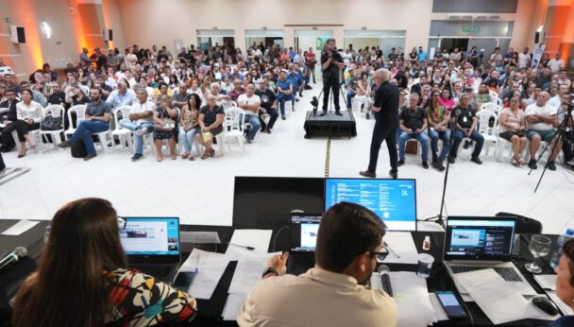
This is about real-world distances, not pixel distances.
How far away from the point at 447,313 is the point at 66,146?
7.24 meters

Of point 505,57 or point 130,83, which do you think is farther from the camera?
point 505,57

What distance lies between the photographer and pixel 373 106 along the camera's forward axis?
5013mm

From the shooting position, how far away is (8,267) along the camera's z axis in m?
2.09

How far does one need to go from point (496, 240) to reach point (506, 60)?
15341 millimetres

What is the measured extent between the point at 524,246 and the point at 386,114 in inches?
118

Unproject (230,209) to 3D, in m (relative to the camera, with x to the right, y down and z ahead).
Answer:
(-0.66, 0.55, 4.38)

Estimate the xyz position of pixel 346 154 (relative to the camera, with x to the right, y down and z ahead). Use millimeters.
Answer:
(1043, -153, 6338)

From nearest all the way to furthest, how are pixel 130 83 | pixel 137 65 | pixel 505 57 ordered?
pixel 130 83, pixel 137 65, pixel 505 57

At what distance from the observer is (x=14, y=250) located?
7.24 ft

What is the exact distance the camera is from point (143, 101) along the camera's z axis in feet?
21.9

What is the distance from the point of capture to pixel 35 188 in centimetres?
520

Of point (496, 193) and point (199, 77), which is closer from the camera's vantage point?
point (496, 193)

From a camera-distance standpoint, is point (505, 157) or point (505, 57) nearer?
point (505, 157)

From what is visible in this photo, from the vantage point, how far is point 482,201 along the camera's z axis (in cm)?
445

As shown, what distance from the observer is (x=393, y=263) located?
202cm

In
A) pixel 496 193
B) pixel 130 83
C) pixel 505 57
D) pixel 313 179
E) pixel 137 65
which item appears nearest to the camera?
pixel 313 179

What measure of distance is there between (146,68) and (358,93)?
7.22 metres

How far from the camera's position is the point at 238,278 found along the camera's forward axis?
1.92 metres

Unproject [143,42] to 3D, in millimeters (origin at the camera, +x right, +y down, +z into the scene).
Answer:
(-6779, -5740, 17999)

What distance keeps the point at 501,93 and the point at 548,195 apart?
5129 mm

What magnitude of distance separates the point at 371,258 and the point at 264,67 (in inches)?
438

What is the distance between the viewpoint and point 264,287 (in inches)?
46.9
